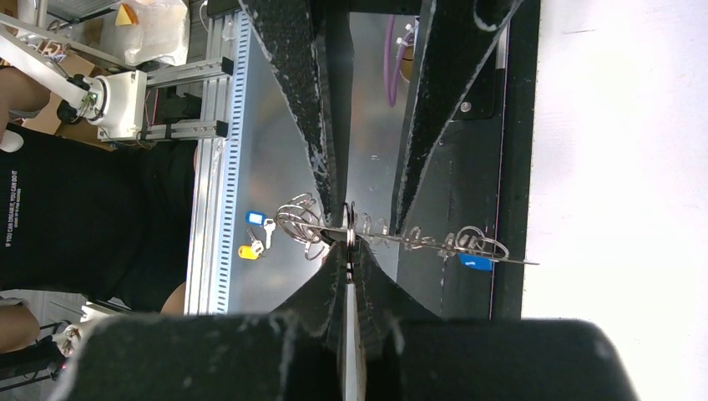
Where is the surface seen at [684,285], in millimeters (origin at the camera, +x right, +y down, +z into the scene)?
(340, 84, 369)

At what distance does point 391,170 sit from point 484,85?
169 mm

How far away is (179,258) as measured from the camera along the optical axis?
90.6cm

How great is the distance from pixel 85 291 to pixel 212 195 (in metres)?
0.473

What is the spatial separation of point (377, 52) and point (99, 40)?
2.673 meters

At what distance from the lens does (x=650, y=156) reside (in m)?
0.387

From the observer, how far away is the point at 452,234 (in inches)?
18.98

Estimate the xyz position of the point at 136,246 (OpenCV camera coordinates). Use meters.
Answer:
(-0.545, 0.108, 0.893)

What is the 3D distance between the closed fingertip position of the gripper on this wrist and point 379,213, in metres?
0.390

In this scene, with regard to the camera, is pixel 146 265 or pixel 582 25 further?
pixel 146 265

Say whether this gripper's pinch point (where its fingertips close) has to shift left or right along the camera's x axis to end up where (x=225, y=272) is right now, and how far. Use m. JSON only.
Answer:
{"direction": "left", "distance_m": 0.245}

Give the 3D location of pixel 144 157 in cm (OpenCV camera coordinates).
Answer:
(-54.0, -11.8, 92.1)

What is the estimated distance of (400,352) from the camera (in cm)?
3.3

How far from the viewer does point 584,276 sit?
0.411 metres

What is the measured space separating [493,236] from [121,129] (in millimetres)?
800

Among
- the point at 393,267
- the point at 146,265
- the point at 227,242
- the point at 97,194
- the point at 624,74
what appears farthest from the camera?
the point at 146,265

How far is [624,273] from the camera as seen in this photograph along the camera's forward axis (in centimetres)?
39.3

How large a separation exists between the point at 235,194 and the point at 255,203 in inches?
2.18

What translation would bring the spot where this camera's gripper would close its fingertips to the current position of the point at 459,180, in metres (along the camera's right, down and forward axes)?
(0.142, -0.048, 0.334)

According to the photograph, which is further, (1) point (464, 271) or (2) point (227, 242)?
(2) point (227, 242)

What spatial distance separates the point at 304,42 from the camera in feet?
0.288

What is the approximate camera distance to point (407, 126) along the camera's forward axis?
0.103m

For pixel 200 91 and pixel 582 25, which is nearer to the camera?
pixel 582 25

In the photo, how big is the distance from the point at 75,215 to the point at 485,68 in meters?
0.875

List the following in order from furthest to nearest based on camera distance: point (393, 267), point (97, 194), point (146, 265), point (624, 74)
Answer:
point (146, 265)
point (97, 194)
point (393, 267)
point (624, 74)

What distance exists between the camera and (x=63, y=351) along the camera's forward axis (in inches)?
29.95

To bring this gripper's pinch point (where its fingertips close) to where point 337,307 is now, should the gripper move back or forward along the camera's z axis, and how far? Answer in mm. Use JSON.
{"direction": "back", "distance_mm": 68}
